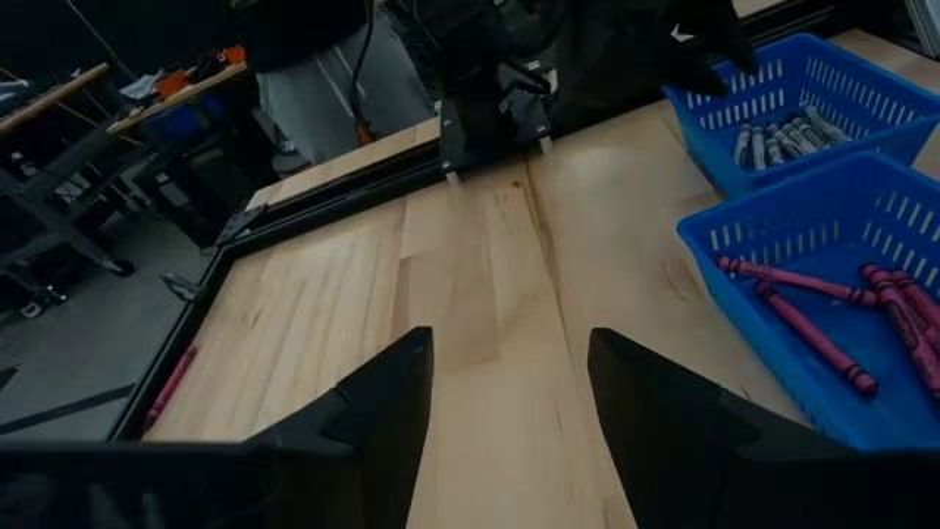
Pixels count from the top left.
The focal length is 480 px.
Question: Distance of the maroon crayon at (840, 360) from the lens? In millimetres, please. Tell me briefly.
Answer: Close to 234mm.

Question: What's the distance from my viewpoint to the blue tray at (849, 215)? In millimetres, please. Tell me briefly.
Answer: 279mm from the camera.

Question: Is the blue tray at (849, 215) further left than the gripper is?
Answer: no

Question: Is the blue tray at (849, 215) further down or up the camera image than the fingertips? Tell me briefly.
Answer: In the camera image, the blue tray at (849, 215) appears further up.

